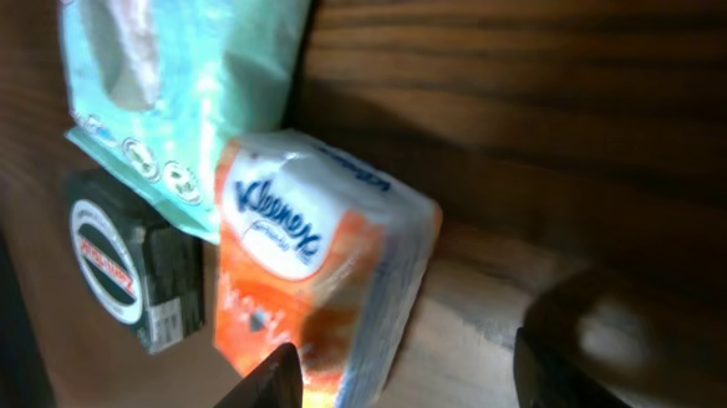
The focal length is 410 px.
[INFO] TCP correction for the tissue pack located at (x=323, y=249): 1 cm to the left, 3 cm up
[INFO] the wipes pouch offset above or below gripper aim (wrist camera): 6 cm up
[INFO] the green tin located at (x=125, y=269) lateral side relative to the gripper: left
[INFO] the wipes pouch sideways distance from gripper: 5 cm to the left
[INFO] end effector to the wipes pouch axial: 3 cm
